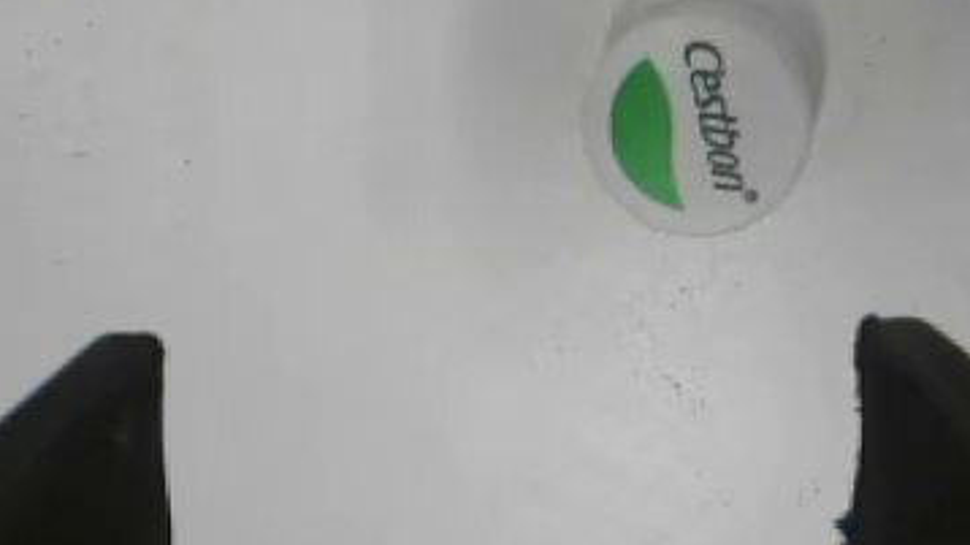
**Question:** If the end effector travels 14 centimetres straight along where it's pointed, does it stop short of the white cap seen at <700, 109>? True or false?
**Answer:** false

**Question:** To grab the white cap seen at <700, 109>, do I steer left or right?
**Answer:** right

